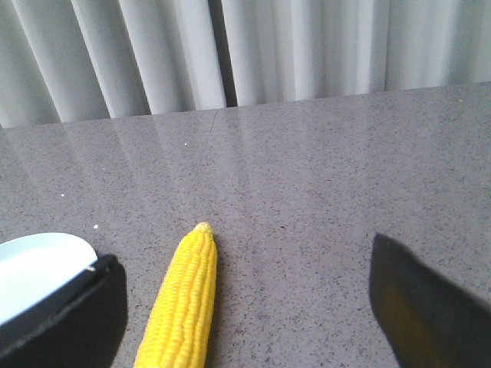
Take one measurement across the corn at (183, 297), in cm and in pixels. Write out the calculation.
Real size ≈ 4.8 cm
Opposite edges: (158, 293), (214, 302)
Size in pixels = √((214 − 158)² + (302 − 293)²) = 57 px
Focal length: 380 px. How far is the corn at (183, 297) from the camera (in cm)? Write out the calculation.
Distance = focal length × real size / size in pixels = 380 × 4.8 / 57 = 32.0 cm
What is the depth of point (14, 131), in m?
0.78
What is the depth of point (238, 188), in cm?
50.4
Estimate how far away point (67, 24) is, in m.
0.69
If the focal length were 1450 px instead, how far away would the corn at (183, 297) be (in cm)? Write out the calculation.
Distance = focal length × real size / size in pixels = 1450 × 4.8 / 57 = 122.1 cm
